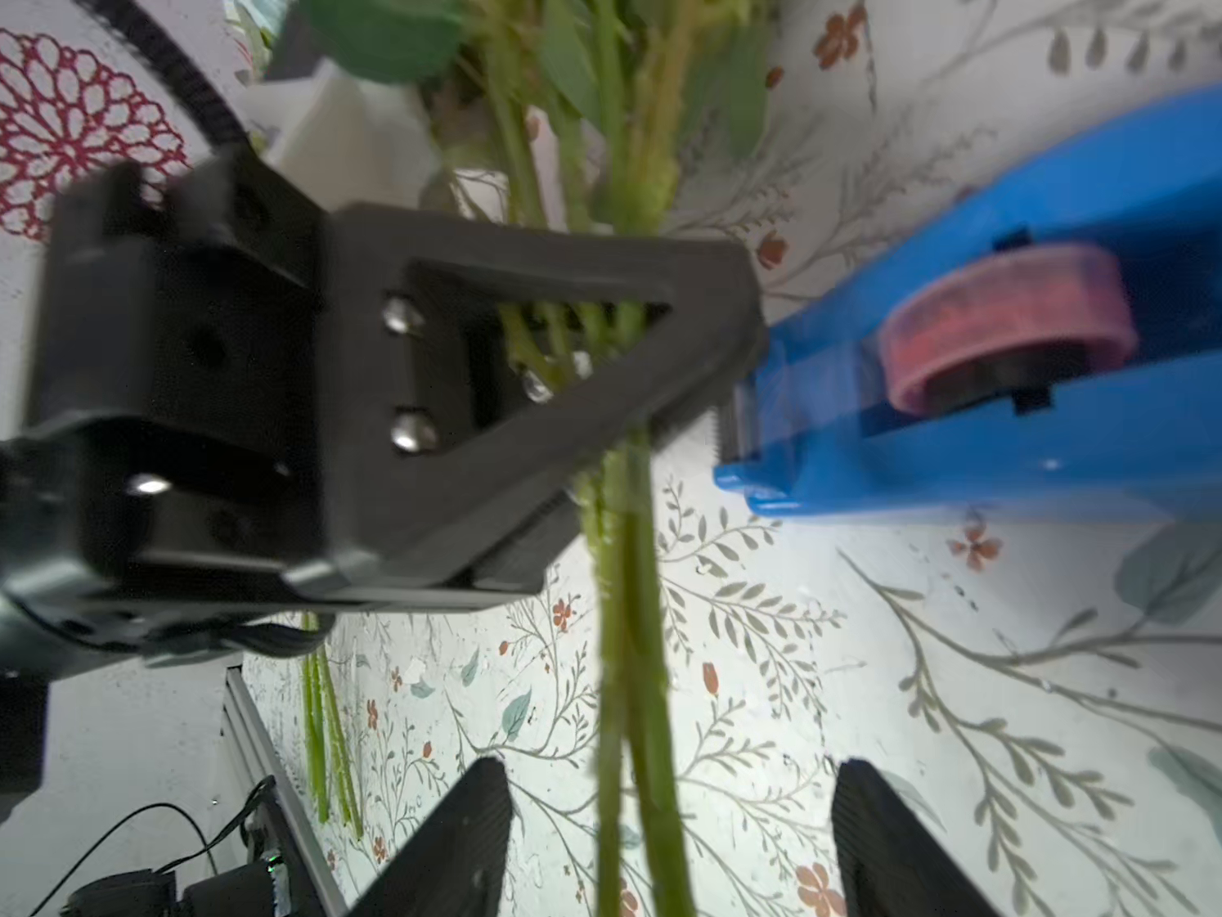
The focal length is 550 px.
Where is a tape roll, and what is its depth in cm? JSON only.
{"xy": [1007, 321], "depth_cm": 8.4}
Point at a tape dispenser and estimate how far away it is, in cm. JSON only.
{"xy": [1126, 425], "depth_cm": 8.1}
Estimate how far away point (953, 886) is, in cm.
6.6
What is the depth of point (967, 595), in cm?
13.7
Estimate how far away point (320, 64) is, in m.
0.126
